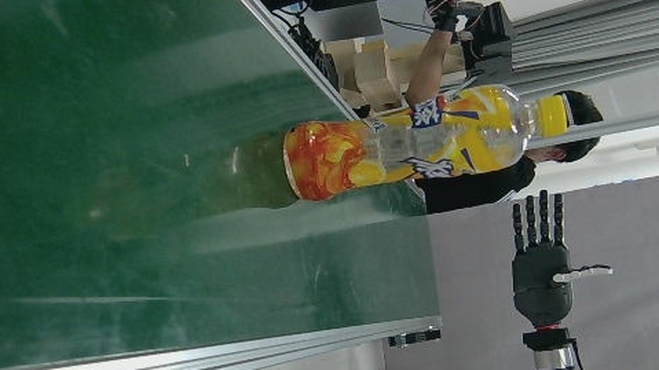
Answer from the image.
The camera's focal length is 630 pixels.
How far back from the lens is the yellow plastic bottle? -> About 0.505 metres
